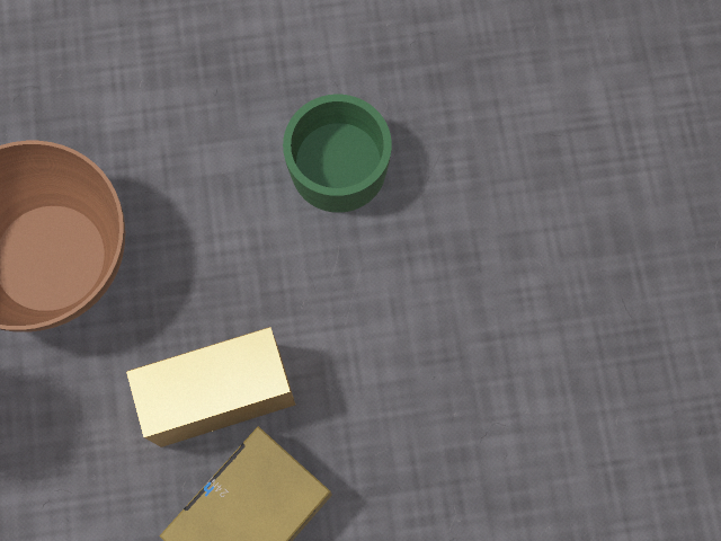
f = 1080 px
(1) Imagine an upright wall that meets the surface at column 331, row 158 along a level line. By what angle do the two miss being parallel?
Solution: about 90°
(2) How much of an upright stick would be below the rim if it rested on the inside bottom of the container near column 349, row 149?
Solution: about 1.1 in
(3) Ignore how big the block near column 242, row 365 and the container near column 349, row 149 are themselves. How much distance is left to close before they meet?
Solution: about 3.1 in
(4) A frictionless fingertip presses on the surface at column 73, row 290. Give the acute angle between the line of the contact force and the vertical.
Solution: about 0°
